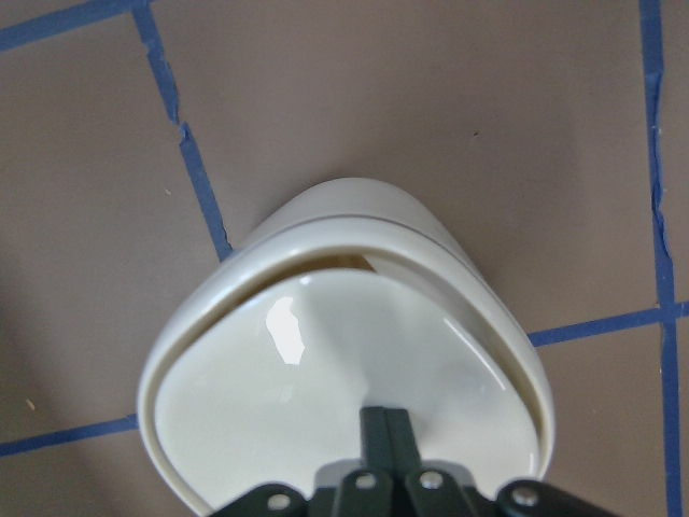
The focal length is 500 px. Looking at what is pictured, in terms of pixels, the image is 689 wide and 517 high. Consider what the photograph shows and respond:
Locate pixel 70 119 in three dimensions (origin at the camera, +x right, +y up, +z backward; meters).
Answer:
(-0.151, 0.073, -0.266)

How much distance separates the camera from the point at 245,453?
16.8 centimetres

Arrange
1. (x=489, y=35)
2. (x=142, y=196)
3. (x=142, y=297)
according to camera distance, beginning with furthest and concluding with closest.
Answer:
(x=142, y=297) → (x=142, y=196) → (x=489, y=35)

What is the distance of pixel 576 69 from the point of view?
25.0 centimetres

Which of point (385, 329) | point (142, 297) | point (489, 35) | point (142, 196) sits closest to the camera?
point (385, 329)

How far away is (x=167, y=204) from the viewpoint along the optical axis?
0.922ft

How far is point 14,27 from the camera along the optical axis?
0.825ft

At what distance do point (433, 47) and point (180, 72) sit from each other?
0.13 m

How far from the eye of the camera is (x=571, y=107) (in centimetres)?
25.6

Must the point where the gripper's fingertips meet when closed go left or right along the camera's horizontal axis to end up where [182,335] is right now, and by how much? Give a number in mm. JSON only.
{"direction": "left", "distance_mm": 63}

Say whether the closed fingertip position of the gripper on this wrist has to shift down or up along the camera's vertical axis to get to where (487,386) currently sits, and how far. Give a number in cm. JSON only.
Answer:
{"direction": "up", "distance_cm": 2.0}

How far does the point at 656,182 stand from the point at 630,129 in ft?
0.11

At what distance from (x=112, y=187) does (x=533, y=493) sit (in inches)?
10.25

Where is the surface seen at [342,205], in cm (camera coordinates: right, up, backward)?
(-0.4, 2.2, -21.6)

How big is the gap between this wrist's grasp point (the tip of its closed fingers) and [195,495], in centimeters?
7.3

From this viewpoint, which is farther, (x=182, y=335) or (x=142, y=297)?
(x=142, y=297)

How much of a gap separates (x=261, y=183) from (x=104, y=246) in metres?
0.10

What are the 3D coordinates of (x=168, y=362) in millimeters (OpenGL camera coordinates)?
(-58, -34, -158)

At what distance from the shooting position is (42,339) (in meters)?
0.31

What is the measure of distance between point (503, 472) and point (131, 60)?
254 millimetres

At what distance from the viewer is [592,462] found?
1.082ft

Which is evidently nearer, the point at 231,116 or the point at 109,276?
the point at 231,116

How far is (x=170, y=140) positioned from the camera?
0.882ft

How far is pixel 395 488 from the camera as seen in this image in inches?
4.78

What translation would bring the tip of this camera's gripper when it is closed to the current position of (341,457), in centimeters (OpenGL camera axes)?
(-1.4, -0.8, -0.7)

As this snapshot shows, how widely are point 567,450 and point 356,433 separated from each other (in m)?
0.23

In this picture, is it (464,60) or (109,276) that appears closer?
(464,60)
